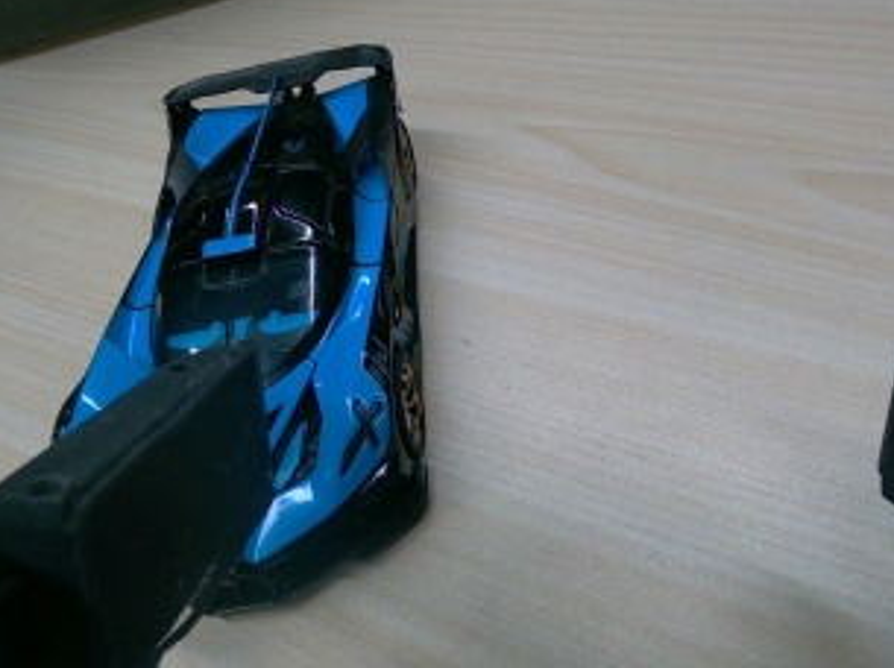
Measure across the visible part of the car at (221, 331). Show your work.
Actual span ≈ 6.5 cm
Edge pixels: (103, 335), (417, 325)
Apparent span = sqrt((417 - 103)^2 + (335 - 325)^2) = 314 px
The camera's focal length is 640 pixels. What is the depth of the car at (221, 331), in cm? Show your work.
Distance = focal length * actual span / apparent span = 640 * 6.5 / 314 = 13.2 cm
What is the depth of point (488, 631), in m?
0.110
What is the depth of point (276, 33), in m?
0.288
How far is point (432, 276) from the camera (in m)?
0.170
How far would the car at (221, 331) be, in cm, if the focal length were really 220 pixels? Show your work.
Distance = focal length * actual span / apparent span = 220 * 6.5 / 314 = 4.6 cm
